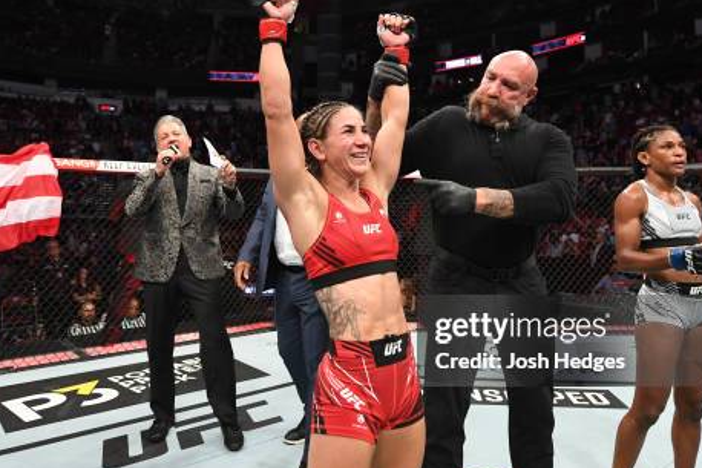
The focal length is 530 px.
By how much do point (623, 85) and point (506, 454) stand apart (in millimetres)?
18404

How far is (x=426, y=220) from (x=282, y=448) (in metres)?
4.24

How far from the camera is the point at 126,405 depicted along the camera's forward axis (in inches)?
145

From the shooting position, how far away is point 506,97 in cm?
201

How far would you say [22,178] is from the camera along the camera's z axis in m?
4.22

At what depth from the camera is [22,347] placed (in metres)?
4.78

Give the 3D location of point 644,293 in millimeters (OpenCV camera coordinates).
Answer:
(1358, 278, 2482)

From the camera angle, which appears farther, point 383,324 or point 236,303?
point 236,303

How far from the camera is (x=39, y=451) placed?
2.95m

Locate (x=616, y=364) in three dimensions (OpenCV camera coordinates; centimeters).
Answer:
(117, 57, 235)

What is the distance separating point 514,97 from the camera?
6.60 feet

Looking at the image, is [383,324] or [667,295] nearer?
[383,324]

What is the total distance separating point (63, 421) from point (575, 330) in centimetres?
316

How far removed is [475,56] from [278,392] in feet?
67.4

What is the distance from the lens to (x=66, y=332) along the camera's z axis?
5.68 m

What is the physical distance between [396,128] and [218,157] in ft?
4.99

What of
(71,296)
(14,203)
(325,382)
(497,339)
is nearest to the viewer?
(325,382)

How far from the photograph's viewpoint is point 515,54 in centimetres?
203

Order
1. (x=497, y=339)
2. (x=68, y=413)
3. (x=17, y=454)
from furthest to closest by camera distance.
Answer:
(x=68, y=413), (x=17, y=454), (x=497, y=339)

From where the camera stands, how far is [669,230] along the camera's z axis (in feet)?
8.07

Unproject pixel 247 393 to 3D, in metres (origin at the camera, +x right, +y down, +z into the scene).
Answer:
(-0.79, 1.22, 3.99)

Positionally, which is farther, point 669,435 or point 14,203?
point 14,203

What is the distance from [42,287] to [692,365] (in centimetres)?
672
